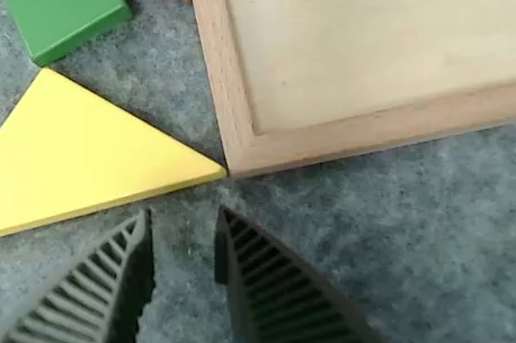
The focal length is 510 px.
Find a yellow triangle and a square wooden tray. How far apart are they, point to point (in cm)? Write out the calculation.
Yellow triangle: pixel (70, 154), depth ≈ 15.0 cm
Square wooden tray: pixel (377, 14), depth ≈ 15.5 cm
Difference in the image plane ≈ 10.1 cm
Depth difference = 15.5 − 15.0 = 0.5 cm
Straight-line distance = √(difference in the image plane² + depth difference²) = √(10.1² + 0.5²) = 10.1 cm
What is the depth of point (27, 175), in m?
0.150
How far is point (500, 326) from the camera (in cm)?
13.4
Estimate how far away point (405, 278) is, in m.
0.140
